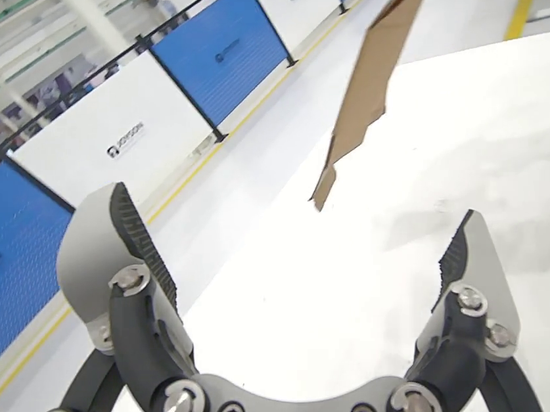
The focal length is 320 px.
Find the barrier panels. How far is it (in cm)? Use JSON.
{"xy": [217, 48], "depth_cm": 313.4}
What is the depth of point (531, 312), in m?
0.264
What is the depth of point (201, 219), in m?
2.304
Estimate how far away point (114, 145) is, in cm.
262.5
